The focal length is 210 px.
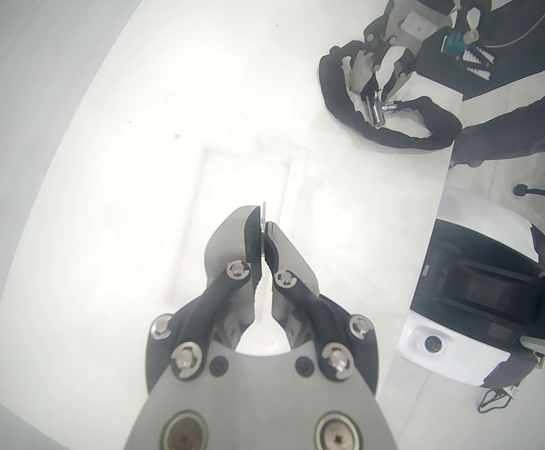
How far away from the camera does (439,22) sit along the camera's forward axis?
0.637ft

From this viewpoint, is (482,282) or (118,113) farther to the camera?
(482,282)

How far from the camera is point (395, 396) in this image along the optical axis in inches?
33.81

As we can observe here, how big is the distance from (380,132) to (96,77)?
47.1 centimetres

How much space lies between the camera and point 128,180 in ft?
0.991

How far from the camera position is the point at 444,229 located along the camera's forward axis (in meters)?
0.632

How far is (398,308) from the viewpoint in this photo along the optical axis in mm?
289

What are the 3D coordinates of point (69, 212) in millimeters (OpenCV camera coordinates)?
(-299, -21, 297)

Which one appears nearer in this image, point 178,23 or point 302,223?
point 302,223

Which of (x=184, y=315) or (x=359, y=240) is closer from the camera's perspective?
(x=184, y=315)

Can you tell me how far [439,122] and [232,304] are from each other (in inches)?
16.33

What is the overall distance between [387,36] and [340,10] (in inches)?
6.98

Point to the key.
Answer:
(263,211)

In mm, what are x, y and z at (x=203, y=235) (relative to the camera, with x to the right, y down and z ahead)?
(-88, 14, 295)

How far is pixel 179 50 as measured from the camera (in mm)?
322

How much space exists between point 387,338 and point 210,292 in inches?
12.41

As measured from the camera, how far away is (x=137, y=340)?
28.2 cm

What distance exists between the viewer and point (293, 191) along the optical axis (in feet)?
0.988
